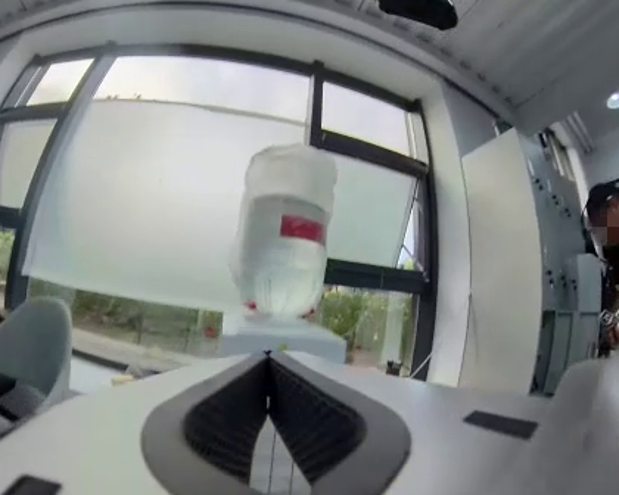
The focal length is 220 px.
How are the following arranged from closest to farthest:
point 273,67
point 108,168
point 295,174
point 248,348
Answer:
point 248,348 < point 295,174 < point 108,168 < point 273,67

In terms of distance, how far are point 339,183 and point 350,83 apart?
0.89 m

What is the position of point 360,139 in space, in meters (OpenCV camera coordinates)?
(0.359, -0.719, 1.416)

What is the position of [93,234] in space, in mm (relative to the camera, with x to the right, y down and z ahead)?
(-1204, -65, 891)

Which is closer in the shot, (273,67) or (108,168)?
(108,168)

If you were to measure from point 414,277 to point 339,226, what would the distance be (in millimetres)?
582

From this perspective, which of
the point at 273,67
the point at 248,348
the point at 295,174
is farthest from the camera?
the point at 273,67

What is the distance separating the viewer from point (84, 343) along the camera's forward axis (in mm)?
792

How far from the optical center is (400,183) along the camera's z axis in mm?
1594

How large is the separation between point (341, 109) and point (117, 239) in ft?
5.72

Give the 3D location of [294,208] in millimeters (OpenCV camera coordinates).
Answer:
(-37, -97, 547)

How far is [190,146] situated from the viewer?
3.680 ft

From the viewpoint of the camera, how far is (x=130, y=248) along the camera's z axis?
0.97 m

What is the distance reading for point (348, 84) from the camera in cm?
152.7

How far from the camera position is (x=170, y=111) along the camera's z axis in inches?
42.99

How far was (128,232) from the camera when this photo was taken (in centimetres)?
96.9

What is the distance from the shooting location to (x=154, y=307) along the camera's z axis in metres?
1.02

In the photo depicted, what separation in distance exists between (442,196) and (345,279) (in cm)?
91.0

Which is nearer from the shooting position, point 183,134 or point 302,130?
point 183,134

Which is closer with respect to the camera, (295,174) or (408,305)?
(295,174)

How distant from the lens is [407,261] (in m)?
1.62

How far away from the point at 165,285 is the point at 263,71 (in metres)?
1.60

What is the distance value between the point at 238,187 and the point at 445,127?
59.92 inches
